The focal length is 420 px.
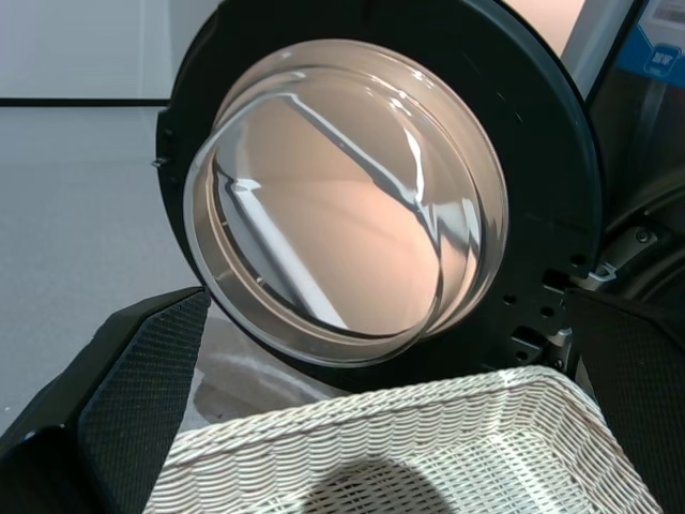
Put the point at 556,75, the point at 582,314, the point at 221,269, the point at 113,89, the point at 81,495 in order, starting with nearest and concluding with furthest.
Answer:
the point at 81,495 → the point at 582,314 → the point at 556,75 → the point at 221,269 → the point at 113,89

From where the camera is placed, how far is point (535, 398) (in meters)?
0.362

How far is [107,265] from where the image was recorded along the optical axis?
821 millimetres

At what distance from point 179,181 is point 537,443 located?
1.385 ft

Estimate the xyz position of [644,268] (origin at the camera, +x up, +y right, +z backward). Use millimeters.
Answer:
(-6, 235, -319)

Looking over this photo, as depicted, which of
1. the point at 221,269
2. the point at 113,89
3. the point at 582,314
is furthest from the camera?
the point at 113,89

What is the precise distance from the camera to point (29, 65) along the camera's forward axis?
1220mm

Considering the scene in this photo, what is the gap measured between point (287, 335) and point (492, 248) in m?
0.205

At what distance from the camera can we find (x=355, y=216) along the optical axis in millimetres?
331

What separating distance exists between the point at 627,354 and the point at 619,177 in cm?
28.5

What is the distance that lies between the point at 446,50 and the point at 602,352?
23.9 centimetres

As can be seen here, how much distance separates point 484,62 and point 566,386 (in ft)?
0.909

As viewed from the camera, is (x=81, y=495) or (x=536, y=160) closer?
(x=81, y=495)

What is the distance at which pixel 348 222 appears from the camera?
0.335m

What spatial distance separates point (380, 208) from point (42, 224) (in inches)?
33.71

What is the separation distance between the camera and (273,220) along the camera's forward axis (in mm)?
362

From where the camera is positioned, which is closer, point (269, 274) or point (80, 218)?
point (269, 274)

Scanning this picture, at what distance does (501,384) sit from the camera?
0.352 metres

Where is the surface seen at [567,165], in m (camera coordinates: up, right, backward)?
(0.066, 0.156, -0.284)

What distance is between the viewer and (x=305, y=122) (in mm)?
315

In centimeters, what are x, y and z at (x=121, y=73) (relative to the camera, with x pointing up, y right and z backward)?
(60.8, -70.5, -133.8)

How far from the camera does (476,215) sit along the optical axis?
0.311 meters

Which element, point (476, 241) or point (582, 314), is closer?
point (582, 314)
